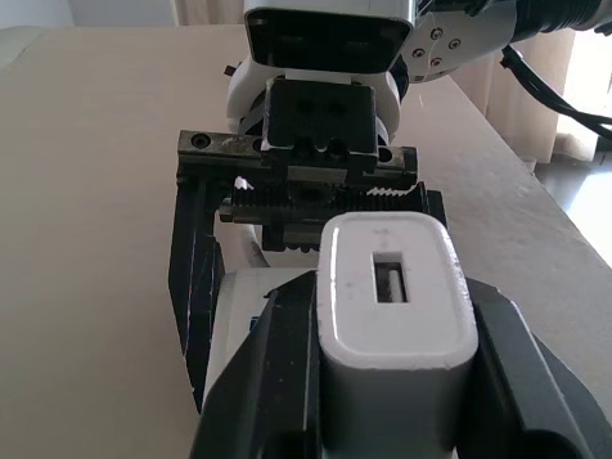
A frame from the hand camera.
Hey, which is nearer the camera, the charger near [387, 365] or pixel [257, 31]? Answer: The charger near [387, 365]
how about pixel [460, 408], is it farther than 0.037 meters from the camera
(yes/no) Answer: Yes
Nearer to camera: pixel [608, 277], or pixel [289, 90]? Answer: Pixel [289, 90]
how far between pixel [289, 90] and the charger near [387, 365]
[m] Answer: 0.107 meters
Given pixel [577, 8] and pixel [338, 63], return the one farther from the camera. Answer: Pixel [577, 8]
Check: pixel [202, 369] nearer than 0.06 meters to camera? (yes/no) Answer: No
How much distance lies between pixel [608, 277] and pixel [202, 369], point to point (m)? Answer: 0.174 meters
